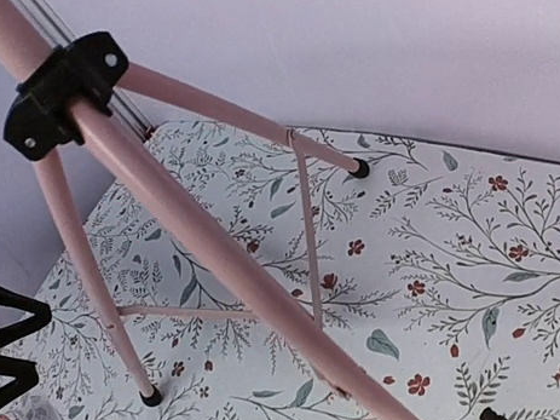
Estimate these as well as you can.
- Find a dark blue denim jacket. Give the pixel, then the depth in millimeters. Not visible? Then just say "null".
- null
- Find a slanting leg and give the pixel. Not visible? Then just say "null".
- column 236, row 259
